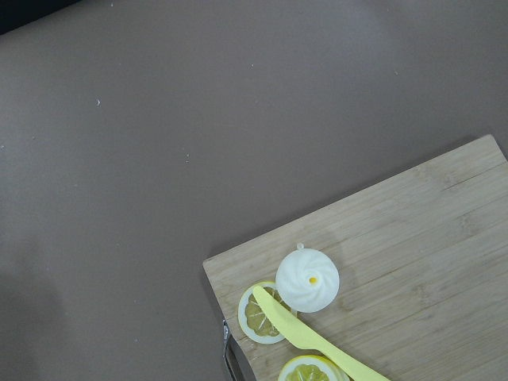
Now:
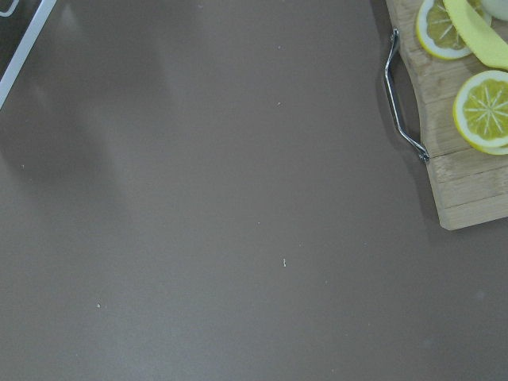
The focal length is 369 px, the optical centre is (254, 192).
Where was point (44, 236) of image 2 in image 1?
out of view
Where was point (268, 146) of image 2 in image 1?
out of view
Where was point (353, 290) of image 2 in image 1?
out of view
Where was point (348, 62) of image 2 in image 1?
[192, 347]
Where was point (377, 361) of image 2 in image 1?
out of view
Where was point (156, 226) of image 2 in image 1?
out of view
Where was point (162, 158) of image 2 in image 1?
out of view
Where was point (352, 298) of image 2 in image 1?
out of view
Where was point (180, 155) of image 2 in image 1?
out of view
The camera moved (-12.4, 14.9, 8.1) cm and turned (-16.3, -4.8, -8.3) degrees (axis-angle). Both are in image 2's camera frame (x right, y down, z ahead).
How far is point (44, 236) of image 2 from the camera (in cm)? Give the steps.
Same point in image 1: out of view, so can't triangulate
Estimated depth ≈ 35.6 cm
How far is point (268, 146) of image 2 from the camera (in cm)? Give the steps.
Same point in image 1: out of view, so can't triangulate
Estimated depth ≈ 33.2 cm
